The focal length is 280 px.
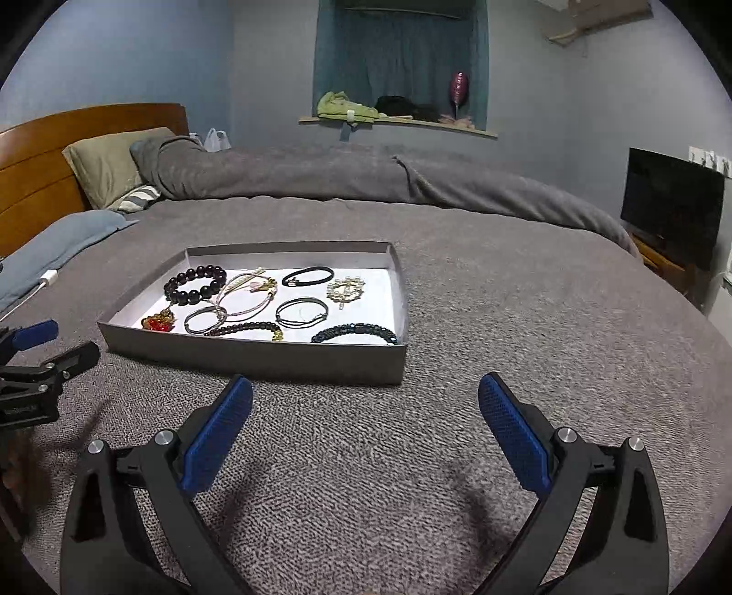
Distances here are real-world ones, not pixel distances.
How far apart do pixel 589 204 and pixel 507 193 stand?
316mm

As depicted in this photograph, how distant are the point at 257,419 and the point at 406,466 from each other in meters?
0.095

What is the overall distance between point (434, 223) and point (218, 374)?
497mm

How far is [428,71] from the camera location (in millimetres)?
2081

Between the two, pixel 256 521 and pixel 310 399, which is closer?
pixel 256 521

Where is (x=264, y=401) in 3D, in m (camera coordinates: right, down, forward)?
(-0.066, 0.068, 0.172)

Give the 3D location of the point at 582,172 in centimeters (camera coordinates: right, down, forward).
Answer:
(171.3, -99.2, 152.0)

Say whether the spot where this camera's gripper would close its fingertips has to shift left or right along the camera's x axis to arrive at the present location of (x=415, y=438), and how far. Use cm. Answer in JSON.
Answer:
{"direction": "right", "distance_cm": 3.0}

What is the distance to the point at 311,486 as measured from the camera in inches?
4.70

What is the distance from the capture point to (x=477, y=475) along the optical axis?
11.9 cm

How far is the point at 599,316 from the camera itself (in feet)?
0.833

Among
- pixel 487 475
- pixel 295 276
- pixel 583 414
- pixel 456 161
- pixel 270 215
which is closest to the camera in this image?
pixel 487 475

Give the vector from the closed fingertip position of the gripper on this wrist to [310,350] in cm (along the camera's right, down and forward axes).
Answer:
(-3.4, -0.4, 4.9)

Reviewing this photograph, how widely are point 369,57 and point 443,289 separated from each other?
2993 millimetres

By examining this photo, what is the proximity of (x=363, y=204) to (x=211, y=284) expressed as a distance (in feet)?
1.572

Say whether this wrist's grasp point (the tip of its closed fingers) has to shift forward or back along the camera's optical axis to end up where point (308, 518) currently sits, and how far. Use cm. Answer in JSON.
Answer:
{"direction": "back", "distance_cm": 2.7}

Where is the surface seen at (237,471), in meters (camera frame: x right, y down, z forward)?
(-0.069, 0.094, 0.123)

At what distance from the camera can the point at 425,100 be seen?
225.0 centimetres

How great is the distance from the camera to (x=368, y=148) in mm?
1161

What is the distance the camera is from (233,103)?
73.59 inches

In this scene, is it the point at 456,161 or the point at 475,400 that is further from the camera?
the point at 456,161

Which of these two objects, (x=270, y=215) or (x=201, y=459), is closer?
(x=201, y=459)

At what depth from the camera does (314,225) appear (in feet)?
1.744

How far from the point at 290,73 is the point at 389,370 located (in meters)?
2.556

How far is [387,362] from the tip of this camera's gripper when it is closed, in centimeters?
5.5

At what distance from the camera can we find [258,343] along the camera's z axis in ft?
0.580

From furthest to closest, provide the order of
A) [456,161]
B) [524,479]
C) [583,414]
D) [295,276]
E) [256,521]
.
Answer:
[456,161] → [295,276] → [583,414] → [256,521] → [524,479]
